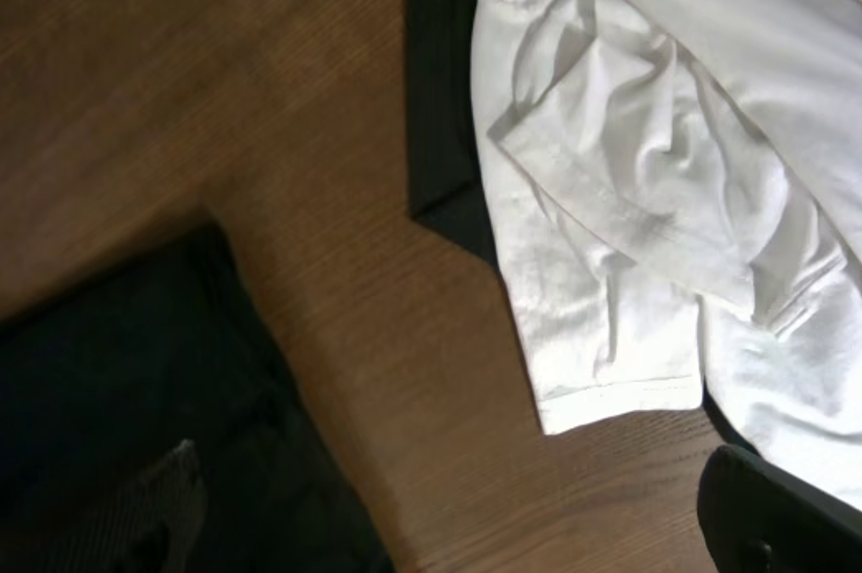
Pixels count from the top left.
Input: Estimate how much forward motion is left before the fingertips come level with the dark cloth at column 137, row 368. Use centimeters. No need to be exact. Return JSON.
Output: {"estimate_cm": 18}
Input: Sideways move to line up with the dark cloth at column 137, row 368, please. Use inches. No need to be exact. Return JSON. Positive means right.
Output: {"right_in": -7}
